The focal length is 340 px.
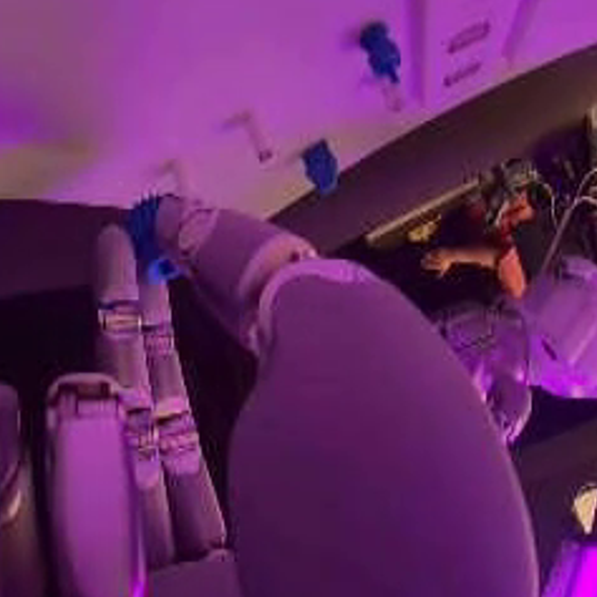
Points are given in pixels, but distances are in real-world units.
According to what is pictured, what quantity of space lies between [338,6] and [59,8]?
94 mm

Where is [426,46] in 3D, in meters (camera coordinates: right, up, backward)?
(0.064, 0.096, -0.145)

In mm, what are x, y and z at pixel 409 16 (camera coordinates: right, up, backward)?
(52, 100, -132)

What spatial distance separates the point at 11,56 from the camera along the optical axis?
6.2 cm

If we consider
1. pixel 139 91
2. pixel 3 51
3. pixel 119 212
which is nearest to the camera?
pixel 3 51

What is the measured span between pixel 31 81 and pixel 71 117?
0.072 ft

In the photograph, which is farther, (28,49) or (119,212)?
(119,212)

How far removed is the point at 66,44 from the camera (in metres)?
0.071

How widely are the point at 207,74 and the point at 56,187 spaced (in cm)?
7.6

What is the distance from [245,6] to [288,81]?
50mm

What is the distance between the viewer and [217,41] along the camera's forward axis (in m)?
0.105

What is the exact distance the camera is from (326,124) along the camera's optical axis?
0.200 m

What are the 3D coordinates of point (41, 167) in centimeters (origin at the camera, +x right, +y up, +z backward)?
(-9.7, 4.5, -10.4)

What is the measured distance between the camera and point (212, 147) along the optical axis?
164 mm

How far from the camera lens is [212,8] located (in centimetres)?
9.1

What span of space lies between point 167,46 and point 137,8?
0.018 metres

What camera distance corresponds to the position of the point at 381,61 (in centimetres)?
13.4

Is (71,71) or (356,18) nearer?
(71,71)

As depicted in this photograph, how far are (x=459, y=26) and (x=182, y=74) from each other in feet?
0.411

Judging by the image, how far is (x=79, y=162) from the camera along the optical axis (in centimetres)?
11.7

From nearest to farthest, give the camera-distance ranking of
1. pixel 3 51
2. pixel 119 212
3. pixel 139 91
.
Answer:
pixel 3 51 < pixel 139 91 < pixel 119 212

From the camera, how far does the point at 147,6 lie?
0.078 m

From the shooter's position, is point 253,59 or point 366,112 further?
point 366,112
